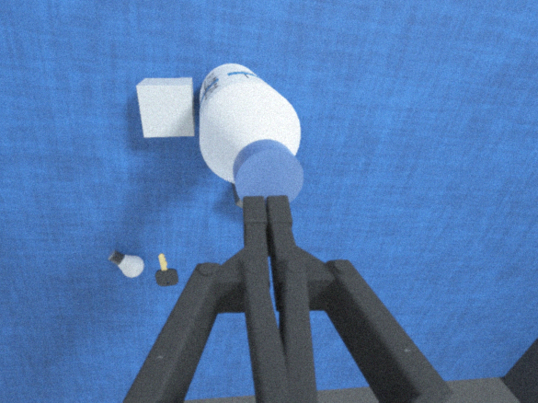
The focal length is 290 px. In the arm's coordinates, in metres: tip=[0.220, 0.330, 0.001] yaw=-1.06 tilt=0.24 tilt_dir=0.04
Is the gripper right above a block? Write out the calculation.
Block: at (166, 107)
Where the gripper would land: (262, 208)
Offset right in the image ≈ -0.054 m
Offset up in the image ≈ 0.016 m
Image right, in the arm's axes = (cos(yaw), sin(yaw)) = (cos(-1.06), sin(-1.06)) = (0.489, -0.872)
Image up, in the arm's axes = (-sin(yaw), cos(yaw)) = (0.872, 0.489)
Move = offset right * image right + offset up * image up = -0.054 * (0.489, -0.872) + 0.016 * (0.872, 0.489) = (-0.012, 0.055) m
Goal = tip + move = (0.220, 0.330) + (-0.012, 0.055) = (0.208, 0.385) m
Distance to move = sqrt((-0.012)^2 + 0.055^2) = 0.056 m
Lined up (within 0.02 m)? 0.056 >= 0.02, so no
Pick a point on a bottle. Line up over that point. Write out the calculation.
Bottle: at (245, 123)
Where the gripper would land: (262, 208)
Offset right in the image ≈ -0.003 m
Offset up in the image ≈ 0.031 m
Image right, in the arm's axes = (cos(yaw), sin(yaw)) = (cos(-1.06), sin(-1.06)) = (0.489, -0.872)
Image up, in the arm's axes = (-sin(yaw), cos(yaw)) = (0.872, 0.489)
Move = offset right * image right + offset up * image up = -0.003 * (0.489, -0.872) + 0.031 * (0.872, 0.489) = (0.026, 0.018) m
Goal = tip + move = (0.220, 0.330) + (0.026, 0.018) = (0.246, 0.348) m
Distance to move = sqrt(0.026^2 + 0.018^2) = 0.032 m
Lined up before moving (within 0.02 m)? 0.032 >= 0.02, so no
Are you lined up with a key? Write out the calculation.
Key: at (165, 273)
Where the gripper would land: (262, 208)
Offset right in the image ≈ -0.089 m
Offset up in the image ≈ -0.204 m
Image right, in the arm's axes = (cos(yaw), sin(yaw)) = (cos(-1.06), sin(-1.06)) = (0.489, -0.872)
Image up, in the arm's axes = (-sin(yaw), cos(yaw)) = (0.872, 0.489)
Move = offset right * image right + offset up * image up = -0.089 * (0.489, -0.872) + (-0.204) * (0.872, 0.489) = (-0.221, -0.022) m
Goal = tip + move = (0.220, 0.330) + (-0.221, -0.022) = (-0.001, 0.308) m
Distance to move = sqrt((-0.221)^2 + (-0.022)^2) = 0.222 m
Lined up (within 0.02 m)? 0.222 >= 0.02, so no
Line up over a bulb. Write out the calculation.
Bulb: at (127, 263)
Where the gripper would land: (262, 208)
Offset right in the image ≈ -0.125 m
Offset up in the image ≈ -0.166 m
Image right, in the arm's axes = (cos(yaw), sin(yaw)) = (cos(-1.06), sin(-1.06)) = (0.489, -0.872)
Image up, in the arm's axes = (-sin(yaw), cos(yaw)) = (0.872, 0.489)
Move = offset right * image right + offset up * image up = -0.125 * (0.489, -0.872) + (-0.166) * (0.872, 0.489) = (-0.206, 0.028) m
Goal = tip + move = (0.220, 0.330) + (-0.206, 0.028) = (0.014, 0.358) m
Distance to move = sqrt((-0.206)^2 + 0.028^2) = 0.208 m
Lined up before moving (within 0.02 m)? 0.208 >= 0.02, so no
